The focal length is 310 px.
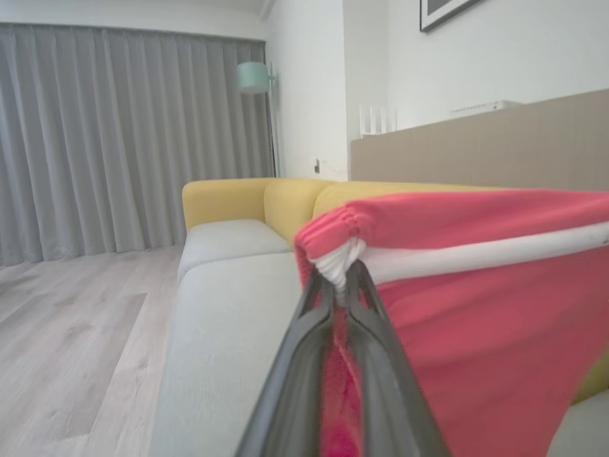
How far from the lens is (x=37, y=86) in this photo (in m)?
2.88

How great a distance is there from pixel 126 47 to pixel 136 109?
563 millimetres

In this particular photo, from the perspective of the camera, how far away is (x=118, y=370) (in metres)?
1.25

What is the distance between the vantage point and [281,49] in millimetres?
2834

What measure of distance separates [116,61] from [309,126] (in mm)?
2110

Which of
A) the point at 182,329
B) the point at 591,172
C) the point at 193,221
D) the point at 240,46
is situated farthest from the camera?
the point at 240,46

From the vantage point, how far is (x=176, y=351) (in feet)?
2.42

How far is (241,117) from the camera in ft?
11.48

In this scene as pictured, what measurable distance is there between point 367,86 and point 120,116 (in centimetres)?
254.4

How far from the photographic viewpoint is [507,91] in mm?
1082

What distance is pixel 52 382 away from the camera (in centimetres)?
120.0

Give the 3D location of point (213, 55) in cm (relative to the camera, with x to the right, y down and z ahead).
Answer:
(-92.7, -177.8, 334.2)

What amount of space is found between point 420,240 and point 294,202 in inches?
65.06

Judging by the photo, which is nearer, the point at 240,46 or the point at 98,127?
the point at 98,127

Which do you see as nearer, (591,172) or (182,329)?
(591,172)

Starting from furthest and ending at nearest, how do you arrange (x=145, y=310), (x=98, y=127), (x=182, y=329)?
1. (x=98, y=127)
2. (x=145, y=310)
3. (x=182, y=329)

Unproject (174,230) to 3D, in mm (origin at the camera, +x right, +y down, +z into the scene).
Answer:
(-1369, 27, 3436)

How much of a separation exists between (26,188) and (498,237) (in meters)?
3.88

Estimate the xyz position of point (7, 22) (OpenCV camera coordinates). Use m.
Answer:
(-2.500, -1.739, 2.755)

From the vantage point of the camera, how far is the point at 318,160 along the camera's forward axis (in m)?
2.24

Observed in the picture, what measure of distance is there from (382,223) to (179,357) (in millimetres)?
729

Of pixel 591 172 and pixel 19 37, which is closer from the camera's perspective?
pixel 591 172

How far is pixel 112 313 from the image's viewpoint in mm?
1810
